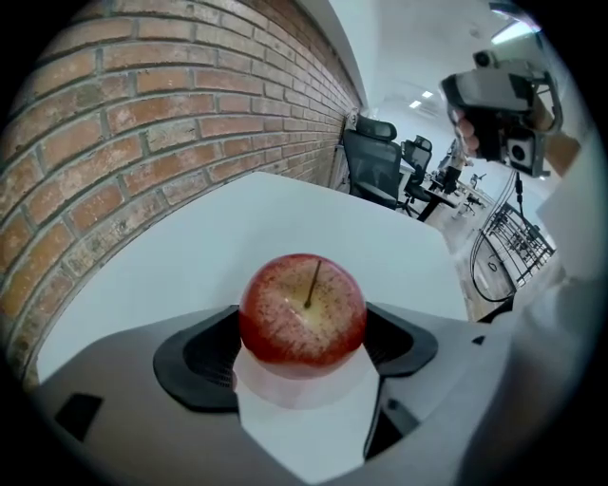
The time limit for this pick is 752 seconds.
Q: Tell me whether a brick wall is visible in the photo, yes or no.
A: Yes, it is.
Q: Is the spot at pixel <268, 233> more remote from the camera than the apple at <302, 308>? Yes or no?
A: Yes
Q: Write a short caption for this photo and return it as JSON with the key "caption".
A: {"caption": "A red apple between the jaws of a gripper"}
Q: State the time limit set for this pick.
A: 752 seconds
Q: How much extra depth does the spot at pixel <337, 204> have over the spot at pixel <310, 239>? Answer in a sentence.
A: In this image, the spot at pixel <337, 204> is behind the spot at pixel <310, 239> by roughly 8.9 centimetres.
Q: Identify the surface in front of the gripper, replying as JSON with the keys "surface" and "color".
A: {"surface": "table", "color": "white"}
